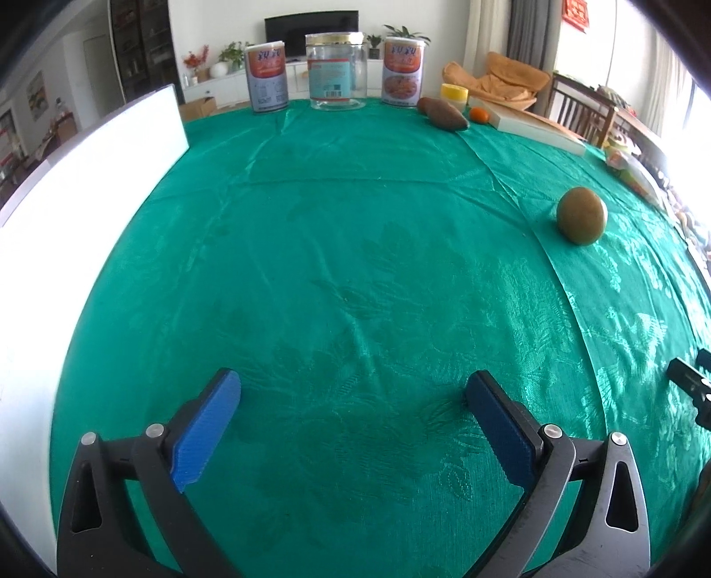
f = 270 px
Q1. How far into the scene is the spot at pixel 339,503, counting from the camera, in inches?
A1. 3.3 inches

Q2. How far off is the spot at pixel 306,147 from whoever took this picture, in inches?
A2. 9.9 inches

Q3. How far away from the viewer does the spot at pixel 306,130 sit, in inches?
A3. 11.1 inches

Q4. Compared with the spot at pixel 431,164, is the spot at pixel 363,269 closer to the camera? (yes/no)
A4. yes

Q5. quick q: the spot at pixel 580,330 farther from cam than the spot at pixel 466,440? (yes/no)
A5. yes

